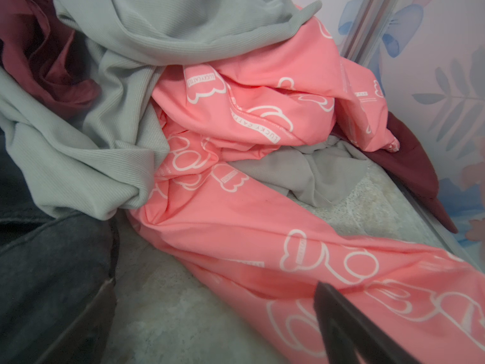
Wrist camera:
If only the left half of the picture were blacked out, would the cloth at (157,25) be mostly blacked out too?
yes

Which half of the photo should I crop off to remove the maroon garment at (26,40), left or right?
left

